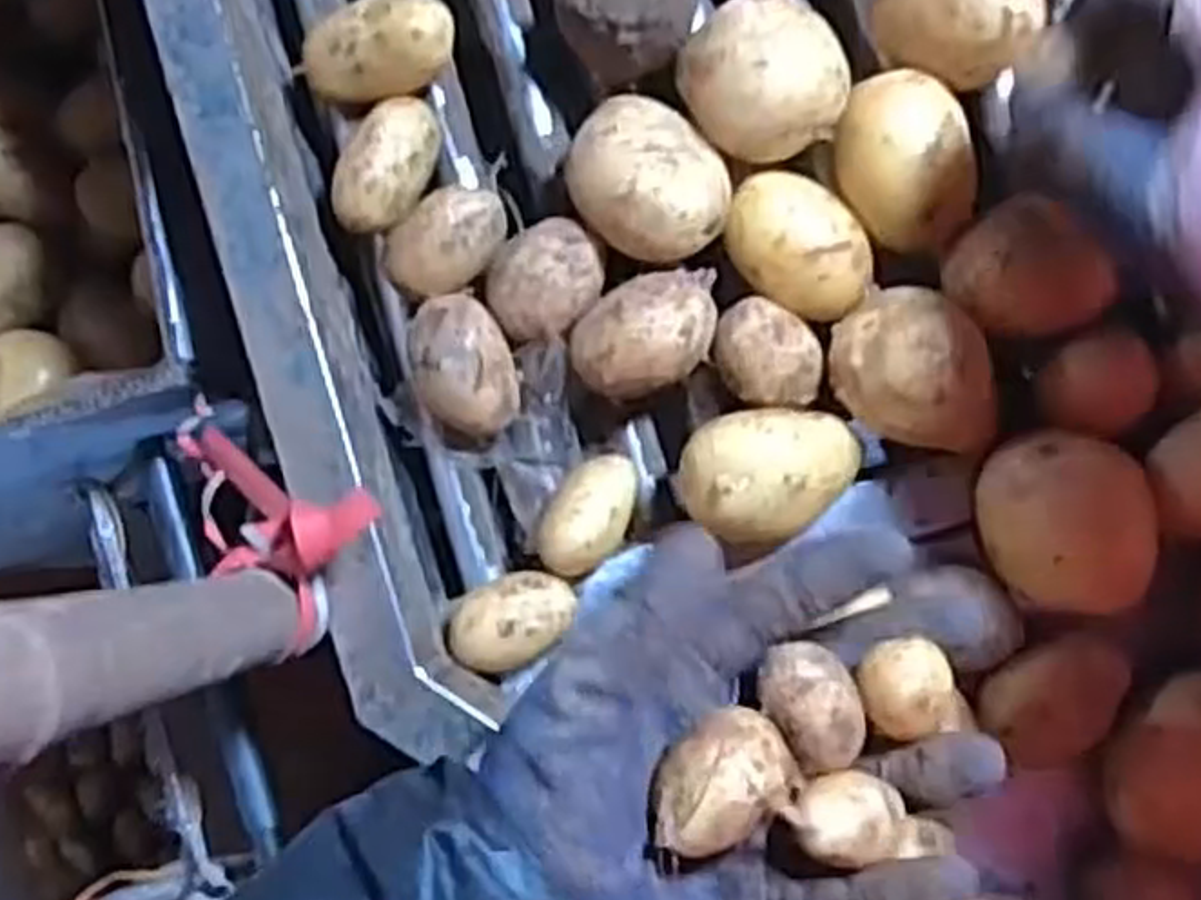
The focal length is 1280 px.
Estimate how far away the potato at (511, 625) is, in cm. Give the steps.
Edge pixels: (456, 663), (565, 582)
Actual size ~ 4.7 cm
Size in the image = sqrt((565 - 456)**2 + (663 - 582)**2) = 136 px
Depth = focal length * actual size / size in the image = 1280 * 4.7 / 136 = 44.2 cm
